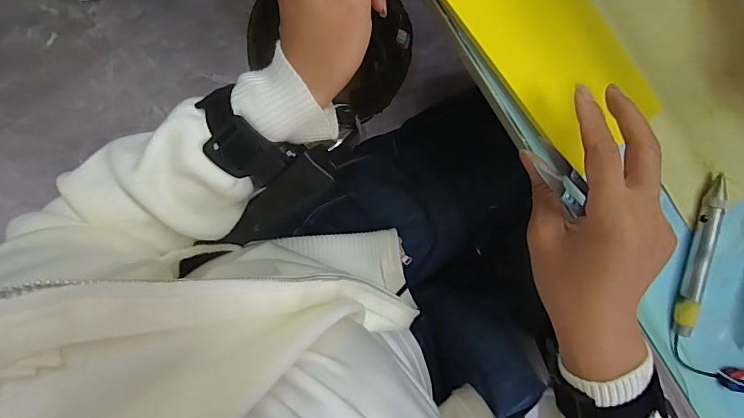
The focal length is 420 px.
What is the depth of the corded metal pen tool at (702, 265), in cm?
31.9
